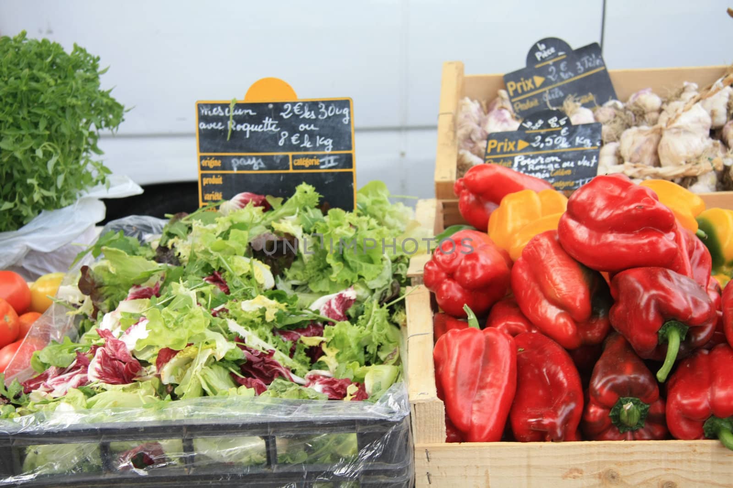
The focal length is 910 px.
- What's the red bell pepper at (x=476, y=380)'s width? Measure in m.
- About 0.079 m, judging by the image.
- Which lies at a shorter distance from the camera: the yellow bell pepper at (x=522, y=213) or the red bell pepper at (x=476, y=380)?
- Going with the red bell pepper.
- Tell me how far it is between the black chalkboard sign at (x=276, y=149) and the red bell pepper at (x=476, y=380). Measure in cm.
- That's roughly 48.3 cm.
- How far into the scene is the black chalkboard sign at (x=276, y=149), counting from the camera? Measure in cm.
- Close to 122.6 cm.
